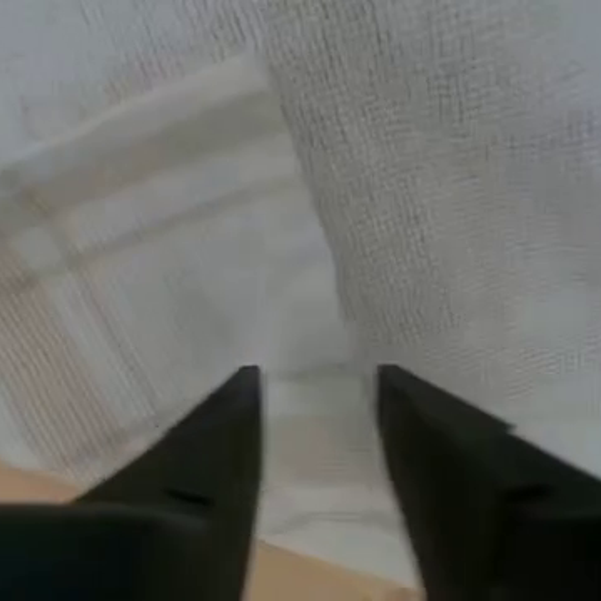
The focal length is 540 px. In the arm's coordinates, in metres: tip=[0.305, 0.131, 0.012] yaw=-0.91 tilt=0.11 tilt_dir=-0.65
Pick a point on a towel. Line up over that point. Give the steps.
Towel: pixel (316, 411)
Where the gripper would land: (305, 363)
Offset right in the image ≈ 0.003 m
Offset up in the image ≈ -0.012 m
Image right, in the arm's axes = (cos(yaw), sin(yaw)) = (cos(-0.91), sin(-0.91)) = (0.614, -0.790)
Image up, in the arm's axes = (-sin(yaw), cos(yaw)) = (0.790, 0.614)
Move = offset right × image right + offset up × image up = 0.003 × (0.614, -0.790) + (-0.012) × (0.790, 0.614) = (-0.008, -0.010) m
Target = tip + move = (0.305, 0.131) + (-0.008, -0.010) = (0.297, 0.121) m
Length of the move = √((-0.008)² + (-0.010)²) = 0.013 m
Lined up before moving (within 0.02 m)? 0.013 < 0.02, so yes
